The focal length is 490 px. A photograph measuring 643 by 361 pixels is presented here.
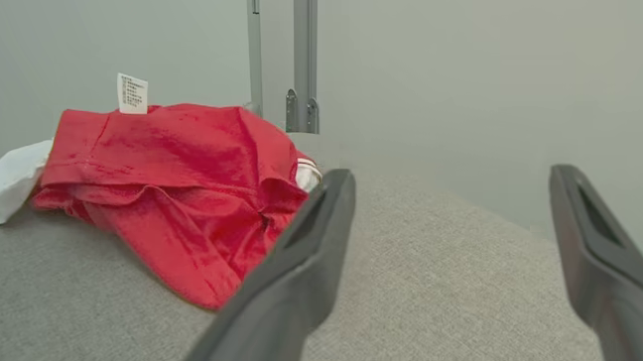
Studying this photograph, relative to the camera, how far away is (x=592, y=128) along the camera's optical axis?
62.1 centimetres

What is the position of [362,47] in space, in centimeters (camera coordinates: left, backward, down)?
(-7.9, -94.7, -26.0)

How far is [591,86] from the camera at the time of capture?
0.604m

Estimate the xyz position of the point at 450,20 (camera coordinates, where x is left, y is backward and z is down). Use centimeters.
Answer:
(-20.8, -76.0, -26.2)

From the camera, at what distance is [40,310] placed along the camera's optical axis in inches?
13.79

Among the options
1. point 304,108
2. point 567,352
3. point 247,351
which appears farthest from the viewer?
point 304,108

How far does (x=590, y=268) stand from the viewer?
0.074 meters

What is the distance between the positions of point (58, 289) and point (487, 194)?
2.061ft

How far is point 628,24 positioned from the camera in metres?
0.541

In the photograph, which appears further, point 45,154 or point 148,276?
point 45,154

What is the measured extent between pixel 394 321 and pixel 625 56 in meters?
0.488

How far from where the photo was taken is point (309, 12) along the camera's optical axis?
3.405 ft

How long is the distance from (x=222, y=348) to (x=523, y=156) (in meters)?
0.735

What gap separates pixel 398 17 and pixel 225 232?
0.611 meters

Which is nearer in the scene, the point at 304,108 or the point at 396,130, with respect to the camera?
the point at 396,130

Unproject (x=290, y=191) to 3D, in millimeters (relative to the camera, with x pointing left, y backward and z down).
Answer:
(21, -376, 8)

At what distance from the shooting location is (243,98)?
1057 mm

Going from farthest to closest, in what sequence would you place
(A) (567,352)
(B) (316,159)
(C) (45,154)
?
(B) (316,159) → (C) (45,154) → (A) (567,352)

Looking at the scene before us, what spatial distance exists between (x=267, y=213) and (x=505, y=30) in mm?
502

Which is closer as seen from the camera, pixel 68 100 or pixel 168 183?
pixel 168 183

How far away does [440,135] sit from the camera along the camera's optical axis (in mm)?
853

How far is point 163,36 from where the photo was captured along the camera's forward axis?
2.957 feet

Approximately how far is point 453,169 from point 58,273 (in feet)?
2.064
